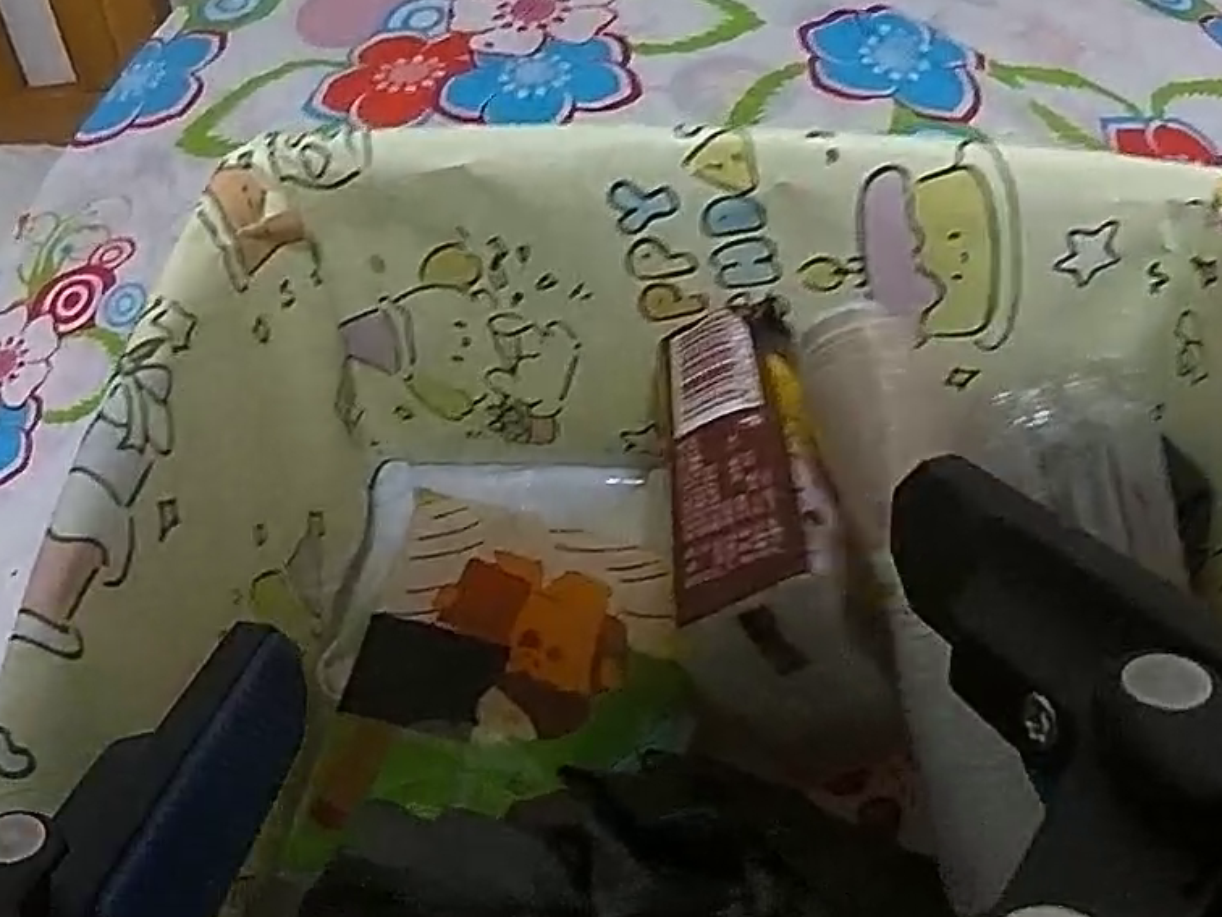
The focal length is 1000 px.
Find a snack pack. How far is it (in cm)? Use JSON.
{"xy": [728, 479], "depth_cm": 14.6}
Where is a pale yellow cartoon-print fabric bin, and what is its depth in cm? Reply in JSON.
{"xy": [485, 269], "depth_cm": 18.2}
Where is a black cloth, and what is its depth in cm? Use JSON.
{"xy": [629, 916], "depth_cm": 9.0}
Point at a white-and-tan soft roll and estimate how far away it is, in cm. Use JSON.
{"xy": [872, 398], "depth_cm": 13.4}
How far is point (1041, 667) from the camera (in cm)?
7.3
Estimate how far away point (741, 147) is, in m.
0.166
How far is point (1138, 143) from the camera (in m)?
0.342
